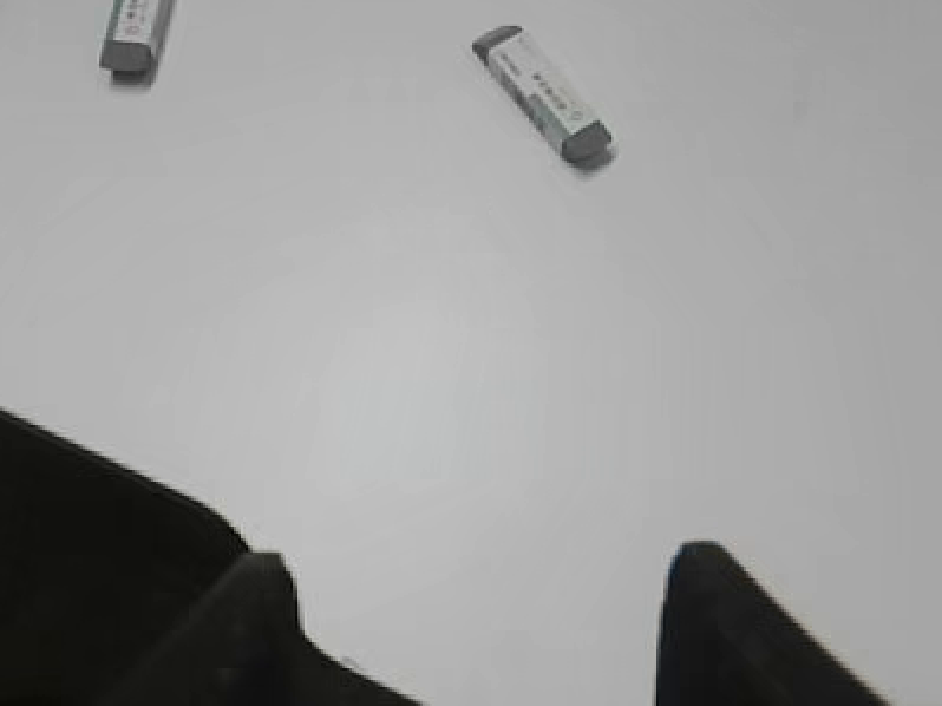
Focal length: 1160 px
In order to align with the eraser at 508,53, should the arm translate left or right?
right
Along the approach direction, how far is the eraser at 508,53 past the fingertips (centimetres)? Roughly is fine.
31 cm
